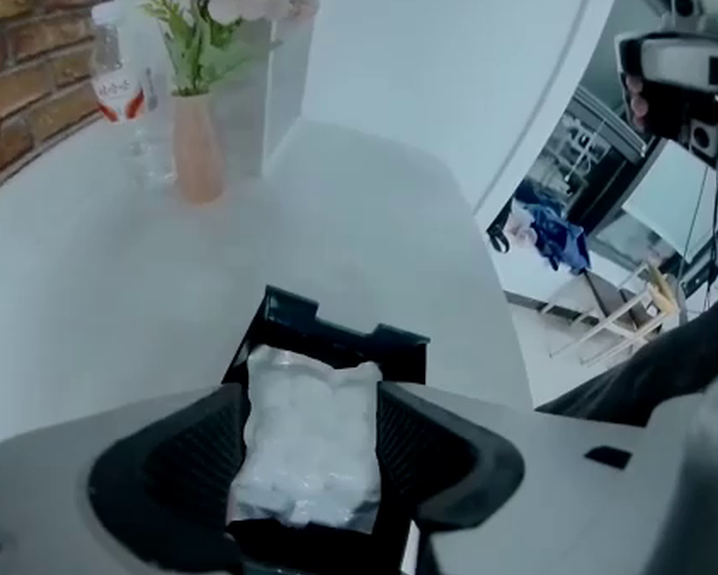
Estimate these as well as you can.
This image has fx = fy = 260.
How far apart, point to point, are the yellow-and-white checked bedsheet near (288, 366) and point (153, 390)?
I can't find the yellow-and-white checked bedsheet in this picture.

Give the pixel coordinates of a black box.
(339, 339)

